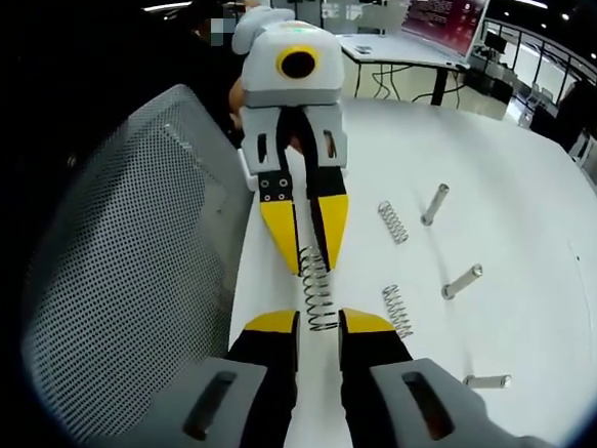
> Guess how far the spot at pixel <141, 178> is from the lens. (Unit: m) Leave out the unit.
0.162
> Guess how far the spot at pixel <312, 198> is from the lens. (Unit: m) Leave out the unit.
0.147
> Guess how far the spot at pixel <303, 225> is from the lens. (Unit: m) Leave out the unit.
0.249
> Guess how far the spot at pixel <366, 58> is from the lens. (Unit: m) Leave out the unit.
0.279
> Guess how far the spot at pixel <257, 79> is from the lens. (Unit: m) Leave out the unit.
0.123
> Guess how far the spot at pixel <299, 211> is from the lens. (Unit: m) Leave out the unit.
0.261
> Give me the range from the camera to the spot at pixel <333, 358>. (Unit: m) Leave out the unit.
0.159
